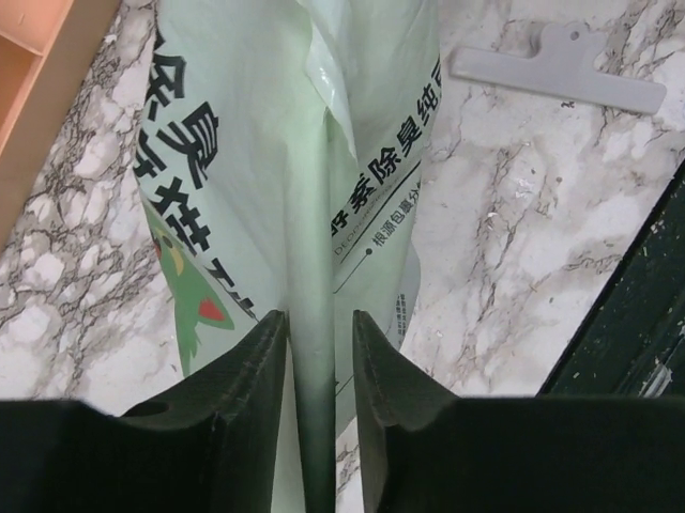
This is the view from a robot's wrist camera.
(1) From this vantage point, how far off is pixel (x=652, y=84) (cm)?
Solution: Roughly 31.7 cm.
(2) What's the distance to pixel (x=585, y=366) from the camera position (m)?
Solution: Roughly 0.341 m.
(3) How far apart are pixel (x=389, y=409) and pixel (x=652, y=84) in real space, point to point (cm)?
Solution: Roughly 35.0 cm.
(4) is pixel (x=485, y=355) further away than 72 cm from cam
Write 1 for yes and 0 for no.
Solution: 0
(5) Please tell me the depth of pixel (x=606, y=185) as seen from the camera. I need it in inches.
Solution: Roughly 13.1 in.
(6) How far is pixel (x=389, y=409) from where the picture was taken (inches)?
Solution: Roughly 2.8 in.
